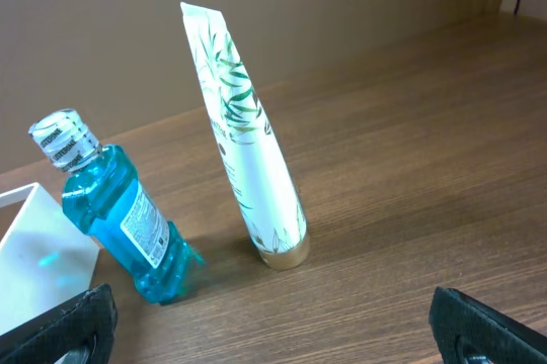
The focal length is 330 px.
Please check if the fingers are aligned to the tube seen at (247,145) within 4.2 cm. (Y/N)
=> Y
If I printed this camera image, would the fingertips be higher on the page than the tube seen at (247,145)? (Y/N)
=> N
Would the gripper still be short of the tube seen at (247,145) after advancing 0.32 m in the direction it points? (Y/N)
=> N
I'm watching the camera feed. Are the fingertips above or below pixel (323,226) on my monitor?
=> below
